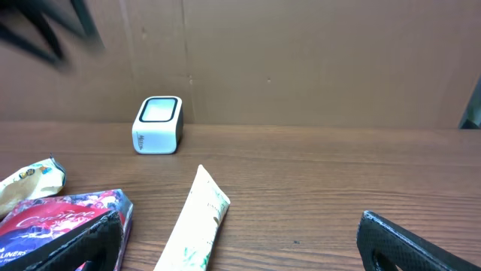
Along where the gripper points, the separation between its tips and the packet near (x=46, y=217) is 13 centimetres.
The tube near (x=186, y=254) sits 24 centimetres from the camera.
To center on the packet near (x=46, y=217), the arm must translate left.
